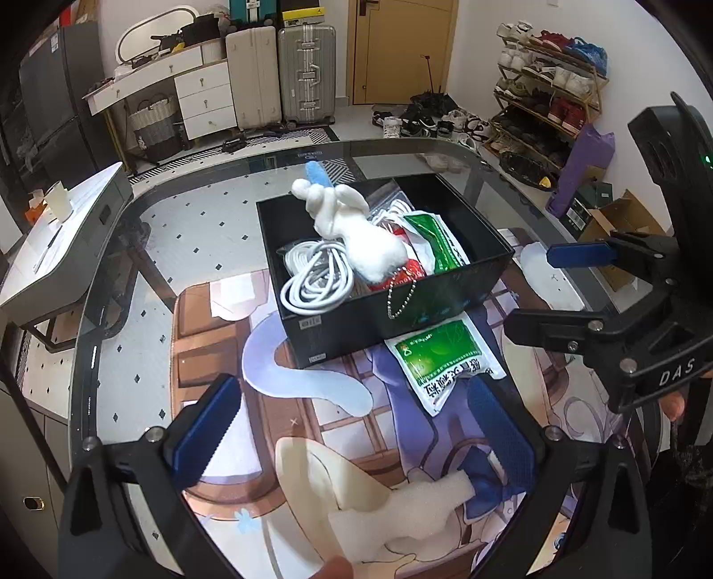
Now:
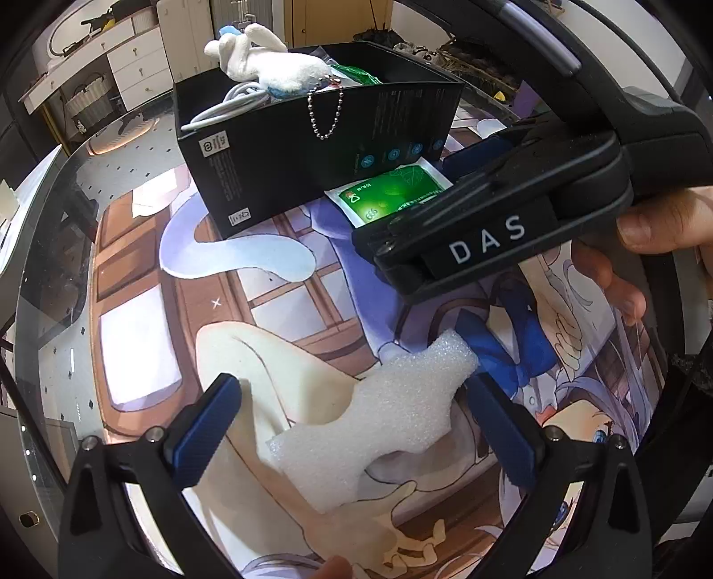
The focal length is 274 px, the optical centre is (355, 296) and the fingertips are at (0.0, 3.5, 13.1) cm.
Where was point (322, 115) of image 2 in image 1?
[396, 298]
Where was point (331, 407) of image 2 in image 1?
[370, 504]
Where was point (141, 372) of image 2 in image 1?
[226, 458]
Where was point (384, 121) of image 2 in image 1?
[443, 293]
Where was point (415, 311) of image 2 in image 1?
[439, 445]
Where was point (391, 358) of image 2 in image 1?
[415, 478]
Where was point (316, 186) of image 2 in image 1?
[379, 336]
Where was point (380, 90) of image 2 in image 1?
[445, 275]
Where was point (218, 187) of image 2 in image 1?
[306, 341]
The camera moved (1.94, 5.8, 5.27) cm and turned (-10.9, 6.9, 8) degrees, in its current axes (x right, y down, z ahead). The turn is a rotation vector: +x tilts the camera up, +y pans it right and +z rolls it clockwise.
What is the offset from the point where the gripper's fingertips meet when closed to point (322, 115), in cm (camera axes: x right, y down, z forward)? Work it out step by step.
Same point in image 1: (396, 298)
Lens distortion: too large to triangulate
Depth ~ 11.4 cm
Right of the camera ~ -1.6 cm
Down from the camera ~ -9.0 cm
From the fingertips = (right, down, depth) - fingertips = (-1.6, -9.0, 11.4) - (0.0, 3.5, 13.1) = (-1.6, -12.5, -1.7) cm
Between the fingers? no
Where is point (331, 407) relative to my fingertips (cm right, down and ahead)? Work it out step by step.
Same point in image 1: (370, 504)
Lens distortion: too large to triangulate
Depth ~ 11.7 cm
Right of the camera ~ -1.1 cm
Down from the camera ~ 5.1 cm
From the fingertips = (right, down, depth) - fingertips = (-1.1, 5.1, 11.7) - (0.0, 3.5, 13.1) = (-1.1, 1.6, -1.4) cm
Between the fingers? maybe
